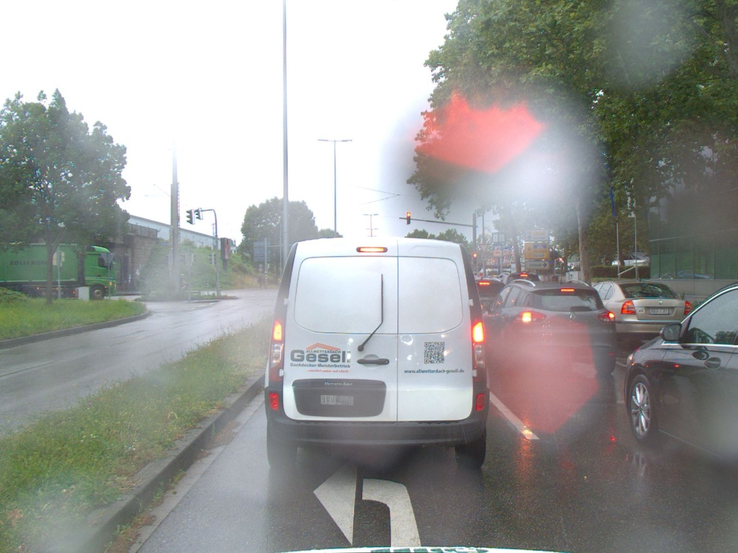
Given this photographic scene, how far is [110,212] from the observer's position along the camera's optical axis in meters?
31.2

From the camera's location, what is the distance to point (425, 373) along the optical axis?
17.9 ft

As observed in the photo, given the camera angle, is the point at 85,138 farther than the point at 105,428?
Yes

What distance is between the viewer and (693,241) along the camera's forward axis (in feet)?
140

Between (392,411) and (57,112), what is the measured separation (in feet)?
98.9

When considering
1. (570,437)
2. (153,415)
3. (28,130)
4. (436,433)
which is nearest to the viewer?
(436,433)

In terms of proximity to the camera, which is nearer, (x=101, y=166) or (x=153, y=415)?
(x=153, y=415)

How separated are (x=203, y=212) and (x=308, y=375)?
54593 millimetres

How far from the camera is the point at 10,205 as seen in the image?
31740mm

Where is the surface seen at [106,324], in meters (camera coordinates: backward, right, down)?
(-27.06, -9.42, 1.65)

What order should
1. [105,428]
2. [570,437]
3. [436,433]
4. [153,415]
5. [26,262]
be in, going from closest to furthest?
[436,433] < [105,428] < [153,415] < [570,437] < [26,262]

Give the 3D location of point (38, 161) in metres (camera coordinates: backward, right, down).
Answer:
(-30.73, -13.45, -4.48)

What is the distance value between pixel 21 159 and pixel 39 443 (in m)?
27.9

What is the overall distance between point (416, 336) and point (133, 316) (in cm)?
2737

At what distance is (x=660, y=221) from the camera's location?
4791 cm

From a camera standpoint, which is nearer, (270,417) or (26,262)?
(270,417)

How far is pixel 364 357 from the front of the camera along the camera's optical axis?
5458mm

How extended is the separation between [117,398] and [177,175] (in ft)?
152

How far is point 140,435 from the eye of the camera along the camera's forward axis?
606cm

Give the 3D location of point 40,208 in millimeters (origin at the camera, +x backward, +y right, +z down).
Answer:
(-35128, -15277, -3041)

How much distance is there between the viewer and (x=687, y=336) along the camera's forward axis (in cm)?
596

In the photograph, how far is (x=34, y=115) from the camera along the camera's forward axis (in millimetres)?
31352

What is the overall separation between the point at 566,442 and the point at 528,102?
870 centimetres
